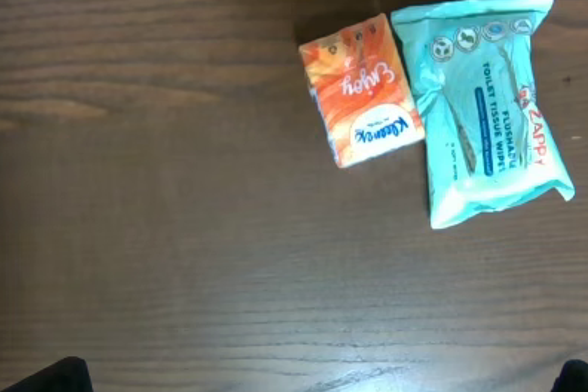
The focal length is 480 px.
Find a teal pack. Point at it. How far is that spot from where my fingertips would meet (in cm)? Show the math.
Where the fingertips would meet: pixel (314, 387), depth ~ 9.5 cm
Teal pack: pixel (495, 161), depth ~ 25.8 cm
Ahead = object depth - fingertip depth = 25.8 - 9.5 = 16.3 cm
Right of the fingertips ~ 9.5 cm
Down from the fingertips ~ -6.4 cm
Total distance = sqrt(ahead**2 + right**2 + down**2) = sqrt(16.3**2 + 9.5**2 + (-6.4)**2) = 19.9 cm
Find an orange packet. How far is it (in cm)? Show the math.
Position in the image: (360, 86)
Edges: (340, 30), (383, 152)
Size in the image = sqrt((383 - 340)**2 + (152 - 30)**2) = 129 px
True size ~ 7.3 cm
Distance = focal length * true size / size in the image = 480 * 7.3 / 129 = 27.2 cm
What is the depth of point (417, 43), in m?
0.273
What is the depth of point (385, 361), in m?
0.305
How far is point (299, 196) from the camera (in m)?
0.306
